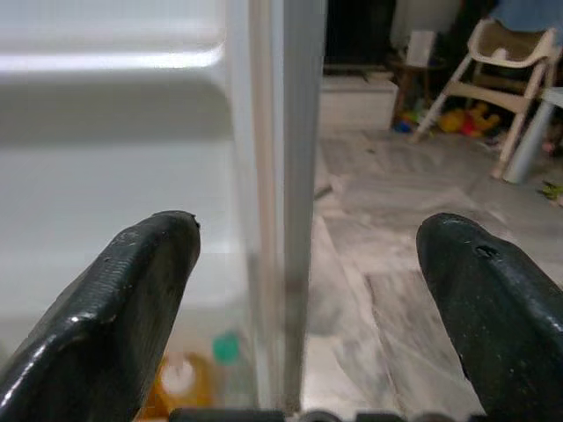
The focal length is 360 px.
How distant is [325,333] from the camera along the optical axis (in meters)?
1.012

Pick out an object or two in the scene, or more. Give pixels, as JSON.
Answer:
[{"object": "orange bottle", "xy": [179, 381]}]

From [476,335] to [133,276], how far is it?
0.068m

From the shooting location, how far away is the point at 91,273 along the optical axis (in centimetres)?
6.4

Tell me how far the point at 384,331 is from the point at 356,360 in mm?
132

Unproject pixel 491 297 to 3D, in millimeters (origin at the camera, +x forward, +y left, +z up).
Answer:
(69, -40, -17)

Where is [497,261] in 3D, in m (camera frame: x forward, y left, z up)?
(0.070, -0.042, -0.010)

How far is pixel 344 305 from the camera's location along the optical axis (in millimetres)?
1089

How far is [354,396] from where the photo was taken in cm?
88.8

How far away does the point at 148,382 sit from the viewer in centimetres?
7.5

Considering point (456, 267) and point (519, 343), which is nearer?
point (519, 343)

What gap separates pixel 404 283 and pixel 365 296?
0.148m

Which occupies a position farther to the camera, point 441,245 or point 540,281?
point 441,245

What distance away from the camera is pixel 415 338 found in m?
1.011

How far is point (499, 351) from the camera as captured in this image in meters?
0.067

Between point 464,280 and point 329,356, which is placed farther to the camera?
point 329,356

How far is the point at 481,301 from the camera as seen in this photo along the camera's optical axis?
72mm

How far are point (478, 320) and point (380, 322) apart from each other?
104.9 centimetres
